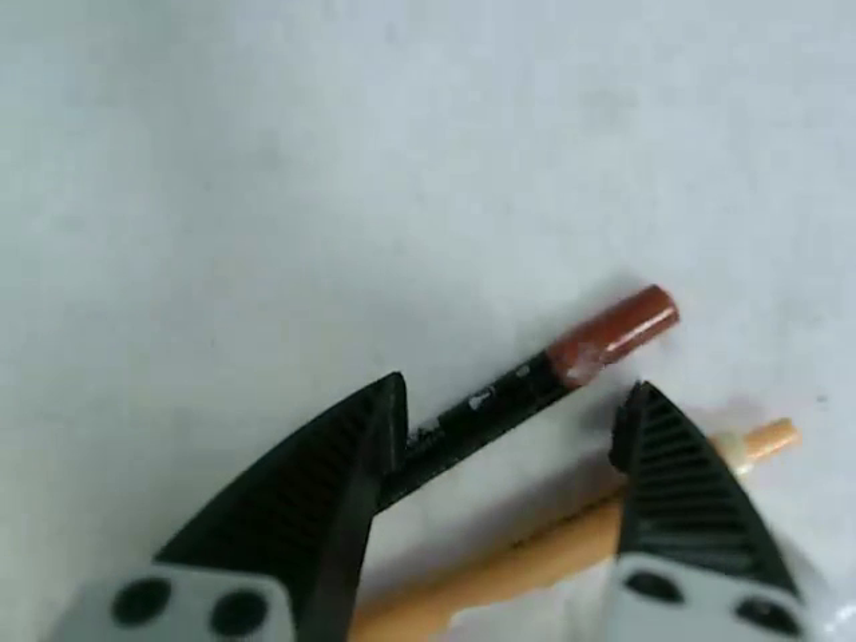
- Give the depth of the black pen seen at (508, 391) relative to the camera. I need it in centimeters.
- around 14.0 centimeters
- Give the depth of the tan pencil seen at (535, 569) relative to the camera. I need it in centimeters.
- around 13.7 centimeters
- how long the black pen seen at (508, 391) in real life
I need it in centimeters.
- around 7.6 centimeters
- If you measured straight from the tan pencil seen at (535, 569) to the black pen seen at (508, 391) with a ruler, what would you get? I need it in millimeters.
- around 40 millimeters
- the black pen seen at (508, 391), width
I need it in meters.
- around 0.011 meters
